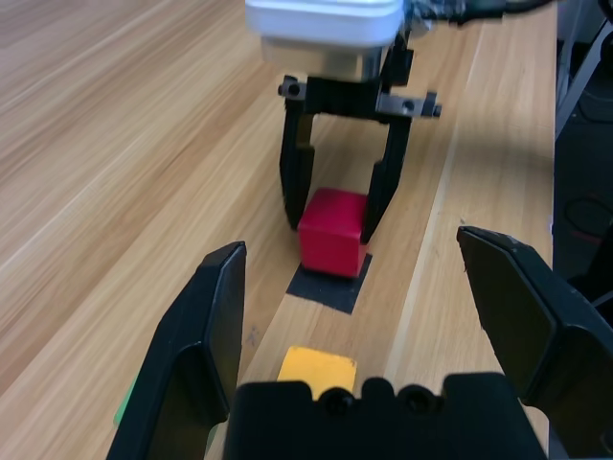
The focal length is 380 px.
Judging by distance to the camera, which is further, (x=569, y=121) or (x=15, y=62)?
(x=569, y=121)

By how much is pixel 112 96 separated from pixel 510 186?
0.445 metres

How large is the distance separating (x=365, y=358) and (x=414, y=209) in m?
0.139

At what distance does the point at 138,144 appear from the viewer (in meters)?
0.394

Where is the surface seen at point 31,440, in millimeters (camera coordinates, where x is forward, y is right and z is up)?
(223, -163, -123)

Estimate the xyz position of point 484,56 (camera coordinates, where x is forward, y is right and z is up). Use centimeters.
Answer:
(46.4, 22.0, 21.8)

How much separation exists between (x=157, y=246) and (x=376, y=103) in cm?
21.1

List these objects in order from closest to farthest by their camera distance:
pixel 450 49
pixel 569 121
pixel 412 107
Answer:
pixel 412 107 < pixel 450 49 < pixel 569 121

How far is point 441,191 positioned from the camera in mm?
335

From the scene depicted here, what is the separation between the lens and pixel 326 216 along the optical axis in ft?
0.832

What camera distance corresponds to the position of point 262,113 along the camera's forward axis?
41.7cm

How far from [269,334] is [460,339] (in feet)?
0.421

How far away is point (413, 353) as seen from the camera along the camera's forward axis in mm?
248

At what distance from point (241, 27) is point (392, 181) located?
1.417 ft

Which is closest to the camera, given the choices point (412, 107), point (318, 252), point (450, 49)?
point (412, 107)

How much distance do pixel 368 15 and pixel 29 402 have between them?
287 millimetres

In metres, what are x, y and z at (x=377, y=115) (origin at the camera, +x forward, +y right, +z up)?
(0.207, 0.039, 0.064)

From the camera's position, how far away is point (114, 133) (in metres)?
0.407

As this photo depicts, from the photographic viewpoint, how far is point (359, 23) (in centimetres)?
11.8

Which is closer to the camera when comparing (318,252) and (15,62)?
(318,252)

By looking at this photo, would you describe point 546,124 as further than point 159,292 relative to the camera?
Yes

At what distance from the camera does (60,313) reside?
27.6cm

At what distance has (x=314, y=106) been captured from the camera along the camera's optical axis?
21.3 cm
